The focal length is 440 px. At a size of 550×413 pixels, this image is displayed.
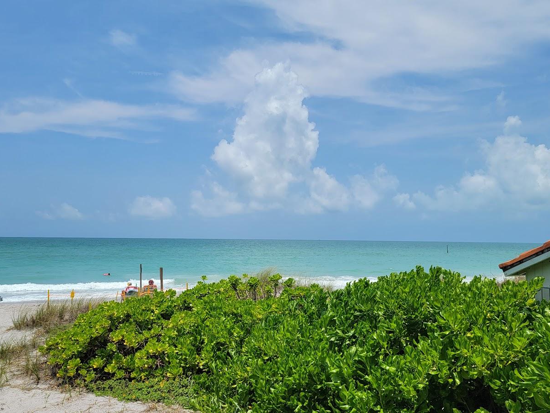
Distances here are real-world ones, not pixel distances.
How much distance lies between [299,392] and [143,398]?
3.93 m

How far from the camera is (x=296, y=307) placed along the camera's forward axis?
6261mm

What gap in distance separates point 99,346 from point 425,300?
6.83 meters

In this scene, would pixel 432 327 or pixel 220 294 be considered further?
pixel 220 294

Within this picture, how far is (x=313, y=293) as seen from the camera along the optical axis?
625cm

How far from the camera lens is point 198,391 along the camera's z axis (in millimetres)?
6372

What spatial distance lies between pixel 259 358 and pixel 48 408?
436 centimetres

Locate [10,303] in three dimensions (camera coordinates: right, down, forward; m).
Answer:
(-16.08, 5.88, 26.54)

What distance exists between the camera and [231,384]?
5.47m

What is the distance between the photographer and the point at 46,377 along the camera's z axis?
8.48 m

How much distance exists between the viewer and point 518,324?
141 inches

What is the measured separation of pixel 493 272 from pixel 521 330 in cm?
5312

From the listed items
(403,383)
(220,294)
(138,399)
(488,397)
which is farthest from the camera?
(220,294)

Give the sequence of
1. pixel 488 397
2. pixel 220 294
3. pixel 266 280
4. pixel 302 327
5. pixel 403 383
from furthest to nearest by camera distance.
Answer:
pixel 266 280, pixel 220 294, pixel 302 327, pixel 488 397, pixel 403 383

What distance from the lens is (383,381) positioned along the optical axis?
3.46 meters

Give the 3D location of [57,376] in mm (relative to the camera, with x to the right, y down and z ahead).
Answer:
(-4119, 3227, 8301)

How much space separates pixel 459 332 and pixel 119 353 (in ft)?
20.9

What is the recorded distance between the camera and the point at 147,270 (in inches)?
2153

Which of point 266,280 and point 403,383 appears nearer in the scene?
point 403,383

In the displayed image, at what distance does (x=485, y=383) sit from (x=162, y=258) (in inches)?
2810

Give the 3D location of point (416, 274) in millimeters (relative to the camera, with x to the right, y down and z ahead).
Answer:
(1838, 887, 5725)

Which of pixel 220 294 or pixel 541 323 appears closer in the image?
pixel 541 323

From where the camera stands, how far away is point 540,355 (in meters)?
2.89
